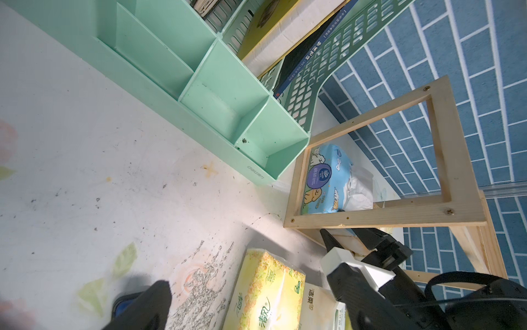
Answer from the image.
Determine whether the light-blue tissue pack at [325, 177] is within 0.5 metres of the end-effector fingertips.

Yep

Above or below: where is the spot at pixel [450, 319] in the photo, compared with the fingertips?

Below

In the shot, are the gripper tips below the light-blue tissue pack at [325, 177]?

Yep

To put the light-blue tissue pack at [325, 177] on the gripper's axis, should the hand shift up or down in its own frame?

Down

